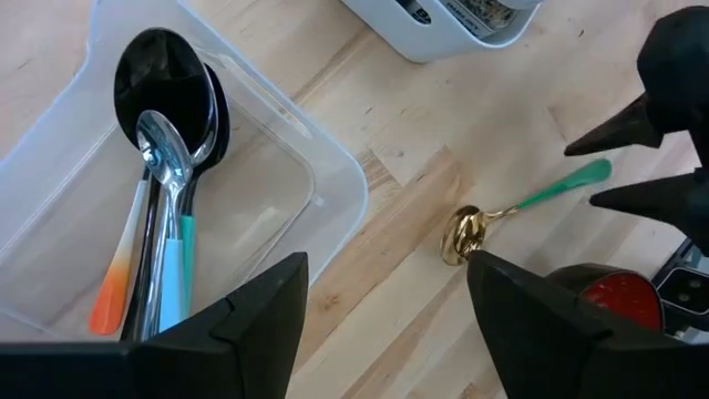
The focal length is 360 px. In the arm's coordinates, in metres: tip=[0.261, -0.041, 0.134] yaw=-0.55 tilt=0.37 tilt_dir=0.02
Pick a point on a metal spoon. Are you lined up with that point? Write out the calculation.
Metal spoon: at (471, 221)
Spot straight below the gripper: (306, 200)
Offset right in the picture: about 0.131 m
Offset up in the picture: about -0.022 m
Picture right, in the arm's axes = (cos(yaw), sin(yaw)) = (cos(-0.55), sin(-0.55)) = (0.853, -0.523)
Picture up, in the arm's axes = (-sin(yaw), cos(yaw)) = (0.523, 0.853)
Move = offset right * picture right + offset up * picture up = 0.131 * (0.853, -0.523) + (-0.022) * (0.523, 0.853) = (0.100, -0.087) m
Goal = tip + move = (0.261, -0.041) + (0.100, -0.087) = (0.361, -0.128) m
Distance to move = sqrt(0.100^2 + (-0.087)^2) = 0.133 m
Lined up (within 0.02 m)? 0.133 >= 0.02, so no
